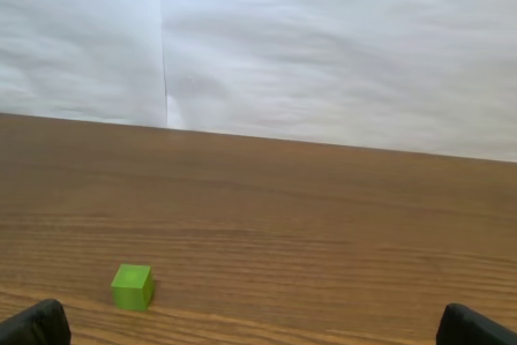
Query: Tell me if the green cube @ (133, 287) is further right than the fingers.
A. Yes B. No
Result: B.
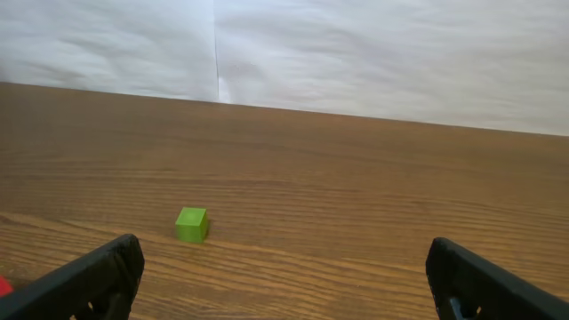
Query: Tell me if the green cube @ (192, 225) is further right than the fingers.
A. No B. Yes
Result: A.
